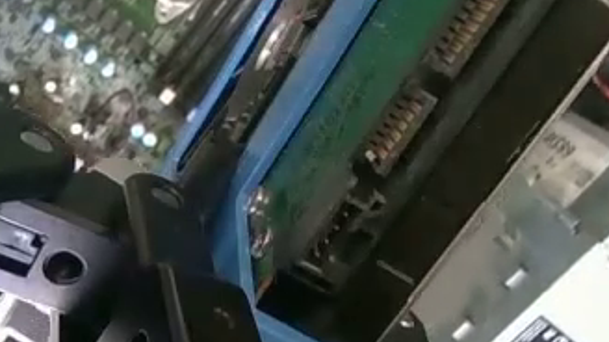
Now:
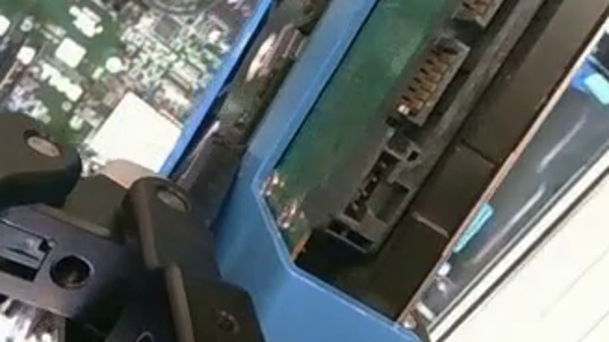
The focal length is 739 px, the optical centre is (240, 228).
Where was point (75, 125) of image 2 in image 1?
hidden
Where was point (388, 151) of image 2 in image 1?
moved
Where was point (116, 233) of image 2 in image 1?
on the gripper
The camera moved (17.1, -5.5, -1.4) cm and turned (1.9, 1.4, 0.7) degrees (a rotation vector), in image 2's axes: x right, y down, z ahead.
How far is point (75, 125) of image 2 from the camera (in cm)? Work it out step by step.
Same point in image 1: hidden, so can't triangulate
Depth by eye ~ 45.6 cm
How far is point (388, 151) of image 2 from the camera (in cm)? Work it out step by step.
Same point in image 1: it moved, so can't triangulate
Depth by eye ~ 11.5 cm
